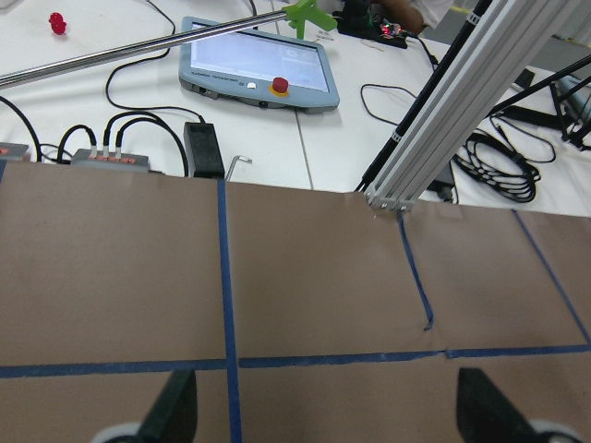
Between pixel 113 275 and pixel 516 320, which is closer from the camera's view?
pixel 113 275

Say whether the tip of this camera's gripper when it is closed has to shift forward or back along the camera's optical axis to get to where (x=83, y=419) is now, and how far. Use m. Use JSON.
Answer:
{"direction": "forward", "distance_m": 0.190}

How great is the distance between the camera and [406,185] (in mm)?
566

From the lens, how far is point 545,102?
1186mm

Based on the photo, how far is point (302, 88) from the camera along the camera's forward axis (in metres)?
0.805

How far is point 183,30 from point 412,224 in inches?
21.80

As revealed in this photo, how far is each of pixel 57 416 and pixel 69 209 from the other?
210 millimetres

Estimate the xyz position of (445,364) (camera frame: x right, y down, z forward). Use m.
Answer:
(0.169, 0.161, 0.490)

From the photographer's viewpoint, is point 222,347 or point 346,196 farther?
point 346,196

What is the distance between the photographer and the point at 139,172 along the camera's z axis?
0.536 meters

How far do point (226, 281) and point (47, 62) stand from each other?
49.2 centimetres

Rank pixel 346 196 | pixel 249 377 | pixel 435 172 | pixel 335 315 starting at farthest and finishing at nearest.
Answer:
pixel 346 196 > pixel 435 172 > pixel 335 315 > pixel 249 377

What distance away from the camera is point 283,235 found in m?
0.525

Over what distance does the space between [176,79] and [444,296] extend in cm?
56.6

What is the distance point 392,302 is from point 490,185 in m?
0.467

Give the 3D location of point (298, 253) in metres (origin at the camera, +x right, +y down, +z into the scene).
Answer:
(0.001, 0.036, 0.516)

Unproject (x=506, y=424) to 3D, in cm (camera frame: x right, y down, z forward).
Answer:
(5.5, 5.3, 11.3)

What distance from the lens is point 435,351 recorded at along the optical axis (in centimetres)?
49.6

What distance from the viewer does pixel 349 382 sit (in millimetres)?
440

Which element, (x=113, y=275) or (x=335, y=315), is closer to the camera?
(x=113, y=275)

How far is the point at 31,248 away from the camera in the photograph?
0.419m

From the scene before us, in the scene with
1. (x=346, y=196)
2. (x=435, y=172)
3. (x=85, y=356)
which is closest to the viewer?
(x=85, y=356)

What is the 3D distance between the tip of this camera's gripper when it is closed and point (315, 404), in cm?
28.2

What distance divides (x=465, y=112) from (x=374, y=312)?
248 millimetres

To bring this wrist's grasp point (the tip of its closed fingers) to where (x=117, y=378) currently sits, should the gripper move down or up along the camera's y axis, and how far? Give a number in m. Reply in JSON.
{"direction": "down", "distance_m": 0.079}

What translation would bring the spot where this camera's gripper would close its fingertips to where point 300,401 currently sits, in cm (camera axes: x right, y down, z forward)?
(-1.0, 11.5, 25.3)

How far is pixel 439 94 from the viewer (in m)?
0.463
